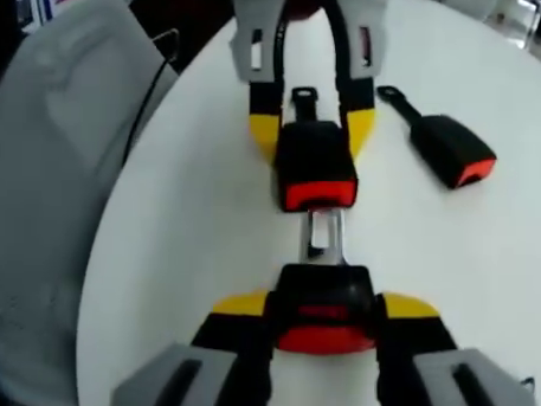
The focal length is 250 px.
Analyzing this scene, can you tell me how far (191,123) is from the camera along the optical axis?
246 millimetres

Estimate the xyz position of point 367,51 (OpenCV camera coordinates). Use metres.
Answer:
(0.057, -0.095, 0.126)

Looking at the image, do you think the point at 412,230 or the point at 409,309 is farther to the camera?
the point at 412,230

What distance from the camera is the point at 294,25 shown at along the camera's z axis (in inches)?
17.44

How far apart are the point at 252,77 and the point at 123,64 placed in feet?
0.74

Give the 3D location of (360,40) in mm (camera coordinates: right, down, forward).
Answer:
(51, -99, 121)

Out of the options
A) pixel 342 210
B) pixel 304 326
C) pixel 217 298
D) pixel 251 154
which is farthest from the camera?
pixel 251 154

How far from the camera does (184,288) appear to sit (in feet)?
0.48

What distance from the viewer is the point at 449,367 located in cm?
4.3

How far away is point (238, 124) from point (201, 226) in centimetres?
11.2

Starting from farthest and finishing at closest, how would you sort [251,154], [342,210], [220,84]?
[220,84]
[251,154]
[342,210]

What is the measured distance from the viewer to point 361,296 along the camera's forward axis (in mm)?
106

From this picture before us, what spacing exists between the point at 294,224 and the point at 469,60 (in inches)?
19.74

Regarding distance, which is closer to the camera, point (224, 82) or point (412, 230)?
point (412, 230)

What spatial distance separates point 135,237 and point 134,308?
0.06 m

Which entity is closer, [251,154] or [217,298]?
[217,298]

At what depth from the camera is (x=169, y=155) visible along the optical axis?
220 mm

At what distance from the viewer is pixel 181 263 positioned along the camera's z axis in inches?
6.15

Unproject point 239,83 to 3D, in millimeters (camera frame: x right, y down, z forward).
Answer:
(-43, -148, 287)

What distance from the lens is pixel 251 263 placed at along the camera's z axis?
15.1cm

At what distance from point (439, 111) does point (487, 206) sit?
0.13m

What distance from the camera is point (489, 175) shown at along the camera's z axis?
161mm

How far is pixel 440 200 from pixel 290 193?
0.377ft
